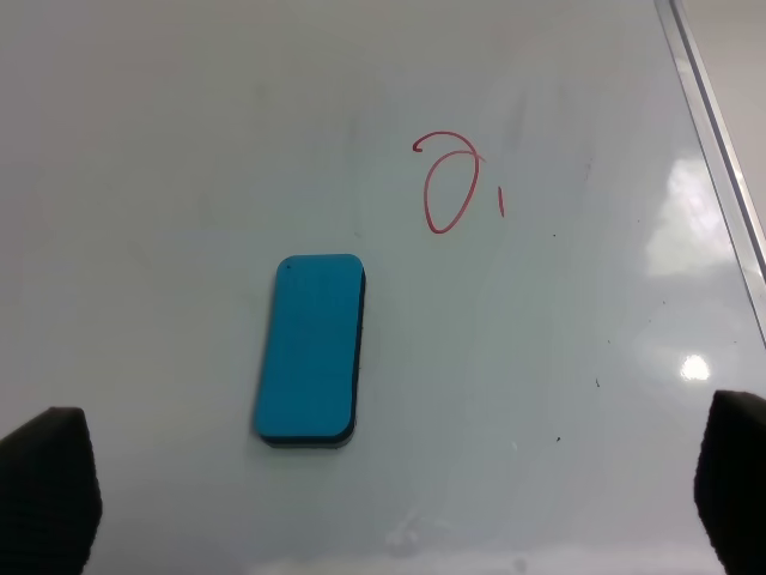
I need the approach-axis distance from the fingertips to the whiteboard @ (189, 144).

417 millimeters.

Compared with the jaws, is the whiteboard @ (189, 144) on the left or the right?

Left.

